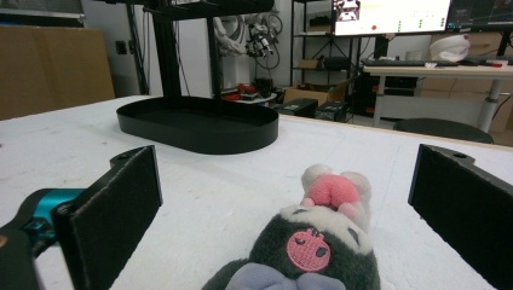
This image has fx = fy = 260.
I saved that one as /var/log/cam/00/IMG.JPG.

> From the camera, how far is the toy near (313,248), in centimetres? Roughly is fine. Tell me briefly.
The toy near (313,248) lies at roughly 11cm from the camera.
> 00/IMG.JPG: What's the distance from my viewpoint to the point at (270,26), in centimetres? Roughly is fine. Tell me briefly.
The camera is separated from the point at (270,26) by 310cm.
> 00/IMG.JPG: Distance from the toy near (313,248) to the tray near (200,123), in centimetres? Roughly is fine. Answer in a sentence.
distance from the tray near (200,123) to the toy near (313,248) is roughly 38cm
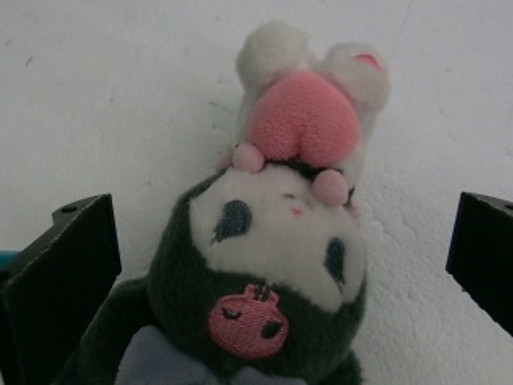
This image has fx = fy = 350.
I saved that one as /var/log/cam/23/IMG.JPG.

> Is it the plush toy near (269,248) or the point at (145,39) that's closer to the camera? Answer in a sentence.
Measured from the camera, the closer of the plush toy near (269,248) and the point at (145,39) is the plush toy near (269,248).
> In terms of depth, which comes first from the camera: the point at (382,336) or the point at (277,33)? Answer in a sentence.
Of the two, the point at (382,336) and the point at (277,33), the one nearest the camera is the point at (277,33).
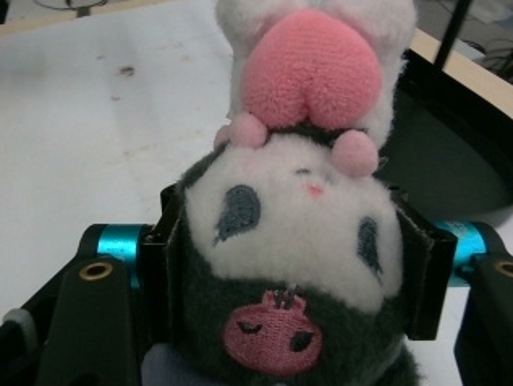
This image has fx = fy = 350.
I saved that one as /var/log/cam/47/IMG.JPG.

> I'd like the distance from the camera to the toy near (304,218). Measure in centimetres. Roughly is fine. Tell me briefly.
The depth of the toy near (304,218) is 6cm.
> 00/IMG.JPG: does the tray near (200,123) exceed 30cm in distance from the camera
Yes.
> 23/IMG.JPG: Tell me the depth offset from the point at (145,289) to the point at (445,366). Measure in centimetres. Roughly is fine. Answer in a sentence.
Behind the point at (145,289), at a greater camera distance, sits the point at (445,366), by 5cm.
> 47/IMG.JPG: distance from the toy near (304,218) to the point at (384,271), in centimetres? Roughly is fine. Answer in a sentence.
The point at (384,271) lies at a distance from the toy near (304,218) of about 2cm.
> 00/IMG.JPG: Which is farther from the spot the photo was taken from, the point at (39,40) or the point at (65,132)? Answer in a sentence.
Comparing how far the point at (39,40) and the point at (65,132) are from the camera, the farther is the point at (39,40).
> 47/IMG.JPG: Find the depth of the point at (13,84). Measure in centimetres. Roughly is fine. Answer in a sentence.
From where the picture was taken, the point at (13,84) is about 39cm away.
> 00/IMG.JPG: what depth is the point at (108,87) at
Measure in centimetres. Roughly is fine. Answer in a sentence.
Along the camera's viewing axis, the point at (108,87) is 184cm out.
